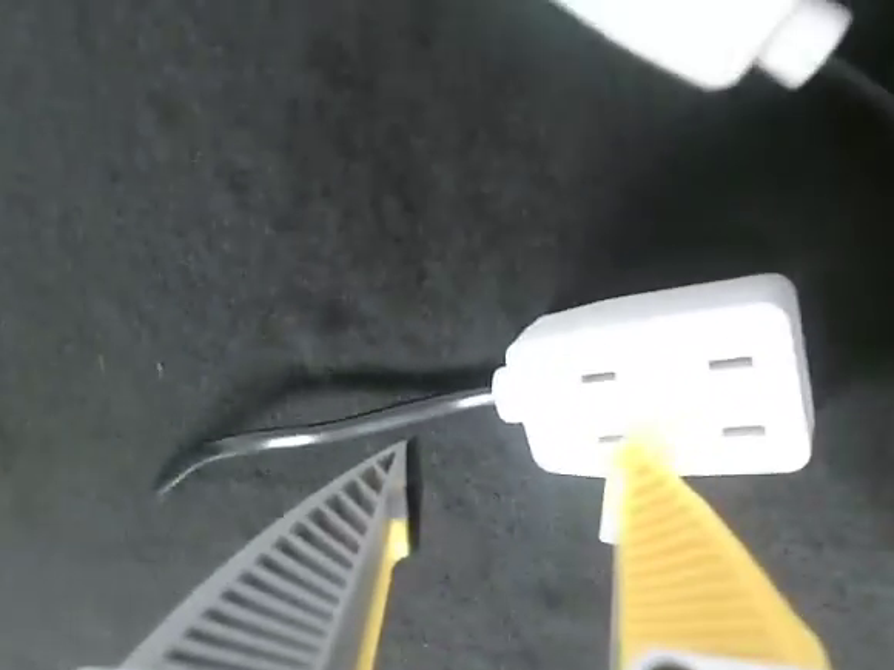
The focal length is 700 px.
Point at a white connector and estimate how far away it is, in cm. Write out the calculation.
Pixel: (694, 368)
Edges: (500, 414), (806, 368)
Size in pixels = √((806 - 500)² + (414 - 368)²) = 309 px
Real size ≈ 5.1 cm
Depth = focal length × real size / size in pixels = 700 × 5.1 / 309 = 11.6 cm
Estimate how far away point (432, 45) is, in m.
0.132
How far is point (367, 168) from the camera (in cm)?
14.7
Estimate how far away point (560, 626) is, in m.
0.168
